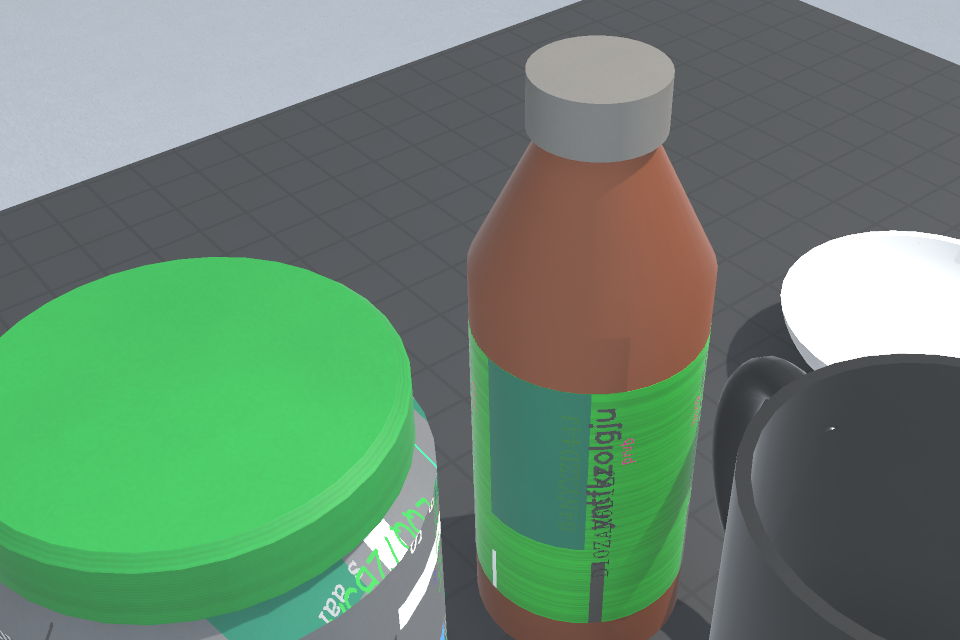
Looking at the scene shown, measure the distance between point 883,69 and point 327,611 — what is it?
477mm

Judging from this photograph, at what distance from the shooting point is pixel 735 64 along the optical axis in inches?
23.02

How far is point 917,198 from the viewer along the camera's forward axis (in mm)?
490

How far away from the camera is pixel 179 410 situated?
189 mm

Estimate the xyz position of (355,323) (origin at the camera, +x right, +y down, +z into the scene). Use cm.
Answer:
(-2.1, 0.1, 20.5)

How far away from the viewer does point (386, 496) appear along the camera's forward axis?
0.19 metres

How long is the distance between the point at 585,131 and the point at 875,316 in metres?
0.22

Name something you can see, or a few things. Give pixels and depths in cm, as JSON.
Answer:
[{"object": "mug", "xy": [839, 500], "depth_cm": 28.1}]

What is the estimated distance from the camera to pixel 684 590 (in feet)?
1.11

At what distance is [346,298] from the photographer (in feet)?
0.69

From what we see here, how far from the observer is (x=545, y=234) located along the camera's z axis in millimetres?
253

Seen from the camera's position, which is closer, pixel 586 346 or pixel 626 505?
pixel 586 346

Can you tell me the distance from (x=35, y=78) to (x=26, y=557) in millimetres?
2412

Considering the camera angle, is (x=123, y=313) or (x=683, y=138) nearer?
(x=123, y=313)

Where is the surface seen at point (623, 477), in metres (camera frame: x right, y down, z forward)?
(0.033, 0.036, 0.281)

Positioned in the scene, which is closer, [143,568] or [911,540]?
[143,568]

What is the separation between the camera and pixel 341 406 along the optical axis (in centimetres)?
18.9

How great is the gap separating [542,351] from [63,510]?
0.12 metres
